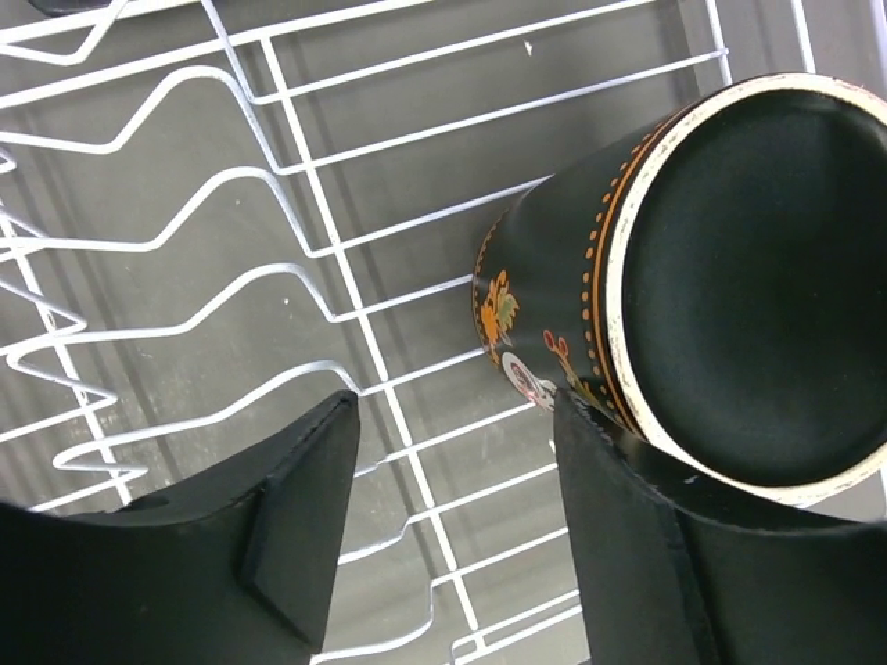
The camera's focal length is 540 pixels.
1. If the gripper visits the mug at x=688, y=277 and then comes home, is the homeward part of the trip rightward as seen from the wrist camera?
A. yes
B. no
B
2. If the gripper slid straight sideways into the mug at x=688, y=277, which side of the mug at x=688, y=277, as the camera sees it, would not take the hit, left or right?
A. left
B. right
B
